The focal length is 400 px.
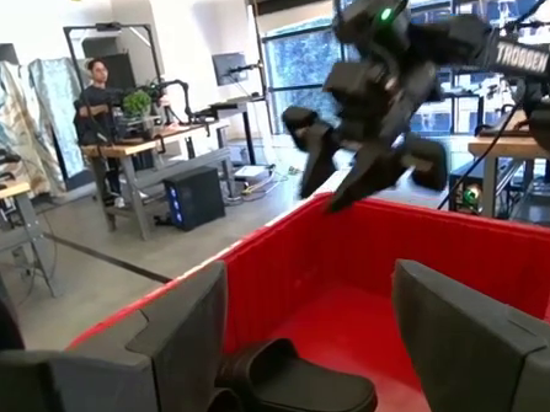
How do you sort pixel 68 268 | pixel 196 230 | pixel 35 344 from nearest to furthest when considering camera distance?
1. pixel 35 344
2. pixel 68 268
3. pixel 196 230

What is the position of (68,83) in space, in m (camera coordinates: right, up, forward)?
(-2.623, 1.562, 5.046)

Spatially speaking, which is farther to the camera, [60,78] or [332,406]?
[60,78]

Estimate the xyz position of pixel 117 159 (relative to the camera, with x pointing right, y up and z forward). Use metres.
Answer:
(-1.450, 0.430, 3.672)

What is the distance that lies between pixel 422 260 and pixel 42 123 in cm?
557.3

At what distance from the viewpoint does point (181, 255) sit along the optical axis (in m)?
3.222

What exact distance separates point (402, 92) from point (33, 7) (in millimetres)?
5836

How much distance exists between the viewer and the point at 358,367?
0.640 meters

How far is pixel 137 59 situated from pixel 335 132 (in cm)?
466.3

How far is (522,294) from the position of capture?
2.039ft

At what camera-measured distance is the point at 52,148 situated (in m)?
5.163

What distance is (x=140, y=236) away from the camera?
12.116 feet

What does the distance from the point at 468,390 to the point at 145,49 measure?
4958mm

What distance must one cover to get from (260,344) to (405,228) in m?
0.348

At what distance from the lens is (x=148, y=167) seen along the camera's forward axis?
3966 millimetres

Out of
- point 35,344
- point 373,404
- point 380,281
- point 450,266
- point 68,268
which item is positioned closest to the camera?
point 373,404

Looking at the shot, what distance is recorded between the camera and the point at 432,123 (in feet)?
15.672

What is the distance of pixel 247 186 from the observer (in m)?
4.565

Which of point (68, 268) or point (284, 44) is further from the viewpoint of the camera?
point (284, 44)

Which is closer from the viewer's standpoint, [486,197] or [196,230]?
[486,197]

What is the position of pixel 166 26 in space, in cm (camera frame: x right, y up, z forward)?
(-137.3, 228.2, 506.0)

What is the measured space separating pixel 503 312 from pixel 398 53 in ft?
1.269

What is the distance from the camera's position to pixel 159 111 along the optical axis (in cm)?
386.3
